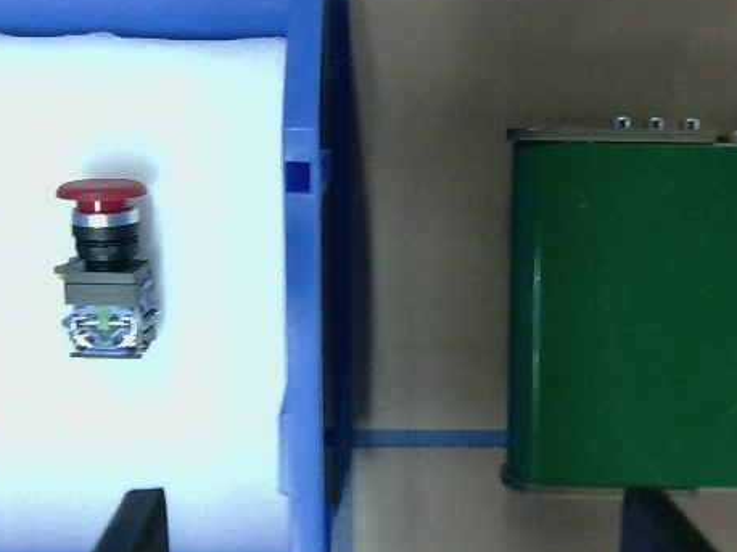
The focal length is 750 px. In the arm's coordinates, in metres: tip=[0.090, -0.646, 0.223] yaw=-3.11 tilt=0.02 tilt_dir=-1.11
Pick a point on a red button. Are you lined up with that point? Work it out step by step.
Red button: at (105, 193)
Spot straight below the gripper: (375, 305)
Gap right in the image ≈ -0.115 m
Gap up in the image ≈ 0.063 m
Image right, in the arm's axes = (cos(yaw), sin(yaw)) = (cos(-3.11), sin(-3.11)) = (-1.000, -0.032)
Image up, in the arm's axes = (-sin(yaw), cos(yaw)) = (0.032, -1.000)
Move = gap right × image right + gap up × image up = -0.115 × (-1.000, -0.032) + 0.063 × (0.032, -1.000) = (0.117, -0.059) m
New position = tip + move = (0.090, -0.646) + (0.117, -0.059) = (0.207, -0.705) m
Length of the move = √(0.117² + (-0.059)²) = 0.131 m
Lined up (within 0.02 m)? 0.131 ≥ 0.02, so no
